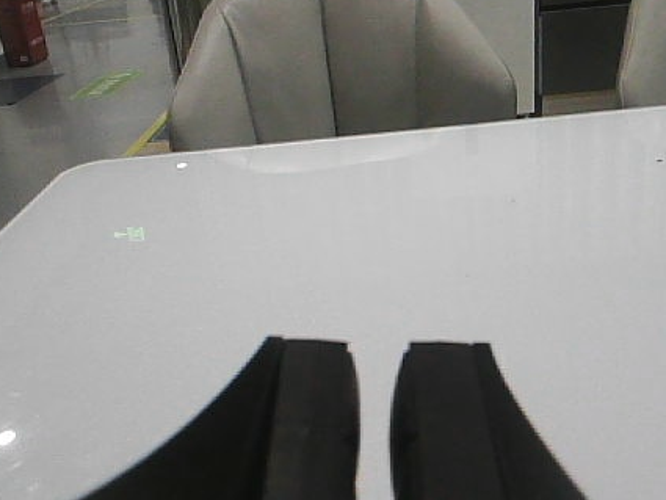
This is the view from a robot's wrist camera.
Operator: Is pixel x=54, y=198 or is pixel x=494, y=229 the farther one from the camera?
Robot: pixel x=54, y=198
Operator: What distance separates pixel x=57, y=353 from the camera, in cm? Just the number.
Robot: 52.2
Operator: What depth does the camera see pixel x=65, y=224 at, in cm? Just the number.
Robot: 74.0
